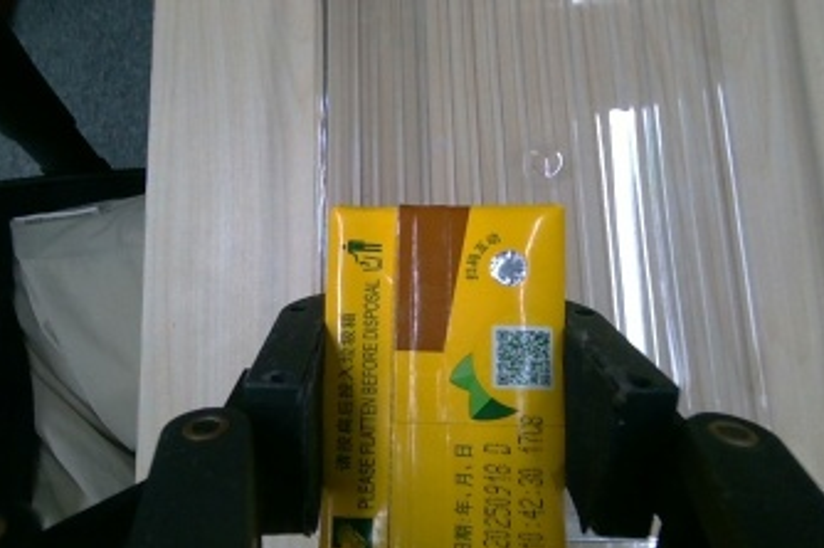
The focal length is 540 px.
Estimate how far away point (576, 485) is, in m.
0.070
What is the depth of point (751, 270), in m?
0.209
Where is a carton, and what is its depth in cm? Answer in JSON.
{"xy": [447, 381], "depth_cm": 7.1}
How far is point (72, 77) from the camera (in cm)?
94.8
